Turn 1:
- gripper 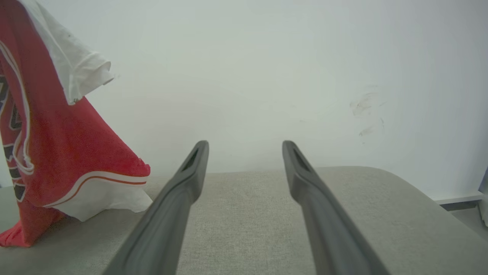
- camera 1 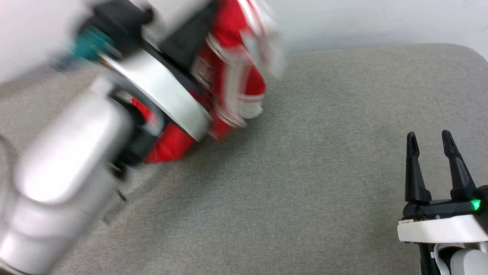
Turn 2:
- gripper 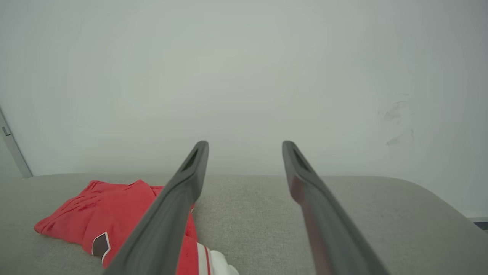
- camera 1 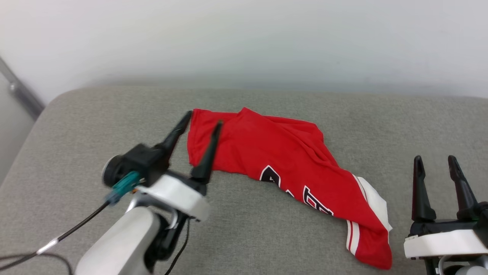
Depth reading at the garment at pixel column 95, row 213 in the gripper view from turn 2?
31.0 cm
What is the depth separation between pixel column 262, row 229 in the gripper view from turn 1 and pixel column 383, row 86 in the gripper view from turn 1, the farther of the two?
27.1 cm
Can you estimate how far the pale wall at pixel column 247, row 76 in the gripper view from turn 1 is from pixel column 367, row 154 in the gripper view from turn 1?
47.3 cm
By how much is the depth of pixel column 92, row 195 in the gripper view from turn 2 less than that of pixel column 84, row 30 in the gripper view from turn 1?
14.0 cm
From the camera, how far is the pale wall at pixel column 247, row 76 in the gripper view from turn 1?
54.5 cm
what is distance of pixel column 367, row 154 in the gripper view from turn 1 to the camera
61.7 cm
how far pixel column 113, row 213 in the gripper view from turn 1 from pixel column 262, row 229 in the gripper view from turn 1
27.1 cm
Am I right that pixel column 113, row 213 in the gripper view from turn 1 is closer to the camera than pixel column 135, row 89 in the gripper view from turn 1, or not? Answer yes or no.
Yes
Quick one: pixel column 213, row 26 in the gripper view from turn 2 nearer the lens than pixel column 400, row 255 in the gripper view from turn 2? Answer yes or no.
No
